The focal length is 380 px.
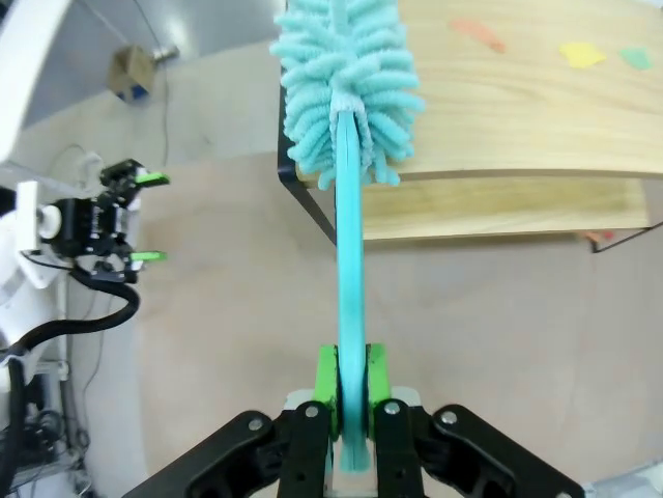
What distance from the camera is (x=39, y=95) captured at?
6.475 feet

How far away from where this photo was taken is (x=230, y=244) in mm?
605

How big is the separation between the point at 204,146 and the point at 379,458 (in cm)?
181.9

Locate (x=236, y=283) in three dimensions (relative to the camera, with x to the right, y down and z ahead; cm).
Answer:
(-15.2, 4.2, 59.3)

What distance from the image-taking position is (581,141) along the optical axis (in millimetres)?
203

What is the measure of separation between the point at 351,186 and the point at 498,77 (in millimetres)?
170

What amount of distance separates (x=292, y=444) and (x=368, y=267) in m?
0.477

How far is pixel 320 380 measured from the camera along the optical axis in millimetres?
121

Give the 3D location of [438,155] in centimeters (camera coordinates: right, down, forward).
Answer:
(6.7, -6.3, 21.8)

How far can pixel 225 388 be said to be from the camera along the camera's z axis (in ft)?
1.866

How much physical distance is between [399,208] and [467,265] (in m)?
0.199

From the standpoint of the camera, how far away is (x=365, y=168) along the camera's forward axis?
0.161 m

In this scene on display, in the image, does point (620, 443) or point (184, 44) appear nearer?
point (620, 443)

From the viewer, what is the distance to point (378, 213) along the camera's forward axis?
0.406 m

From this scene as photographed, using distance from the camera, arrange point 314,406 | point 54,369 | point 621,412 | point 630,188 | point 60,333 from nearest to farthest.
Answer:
point 314,406 < point 630,188 < point 60,333 < point 621,412 < point 54,369

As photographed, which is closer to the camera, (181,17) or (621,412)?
(621,412)

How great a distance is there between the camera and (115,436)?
152.5 cm
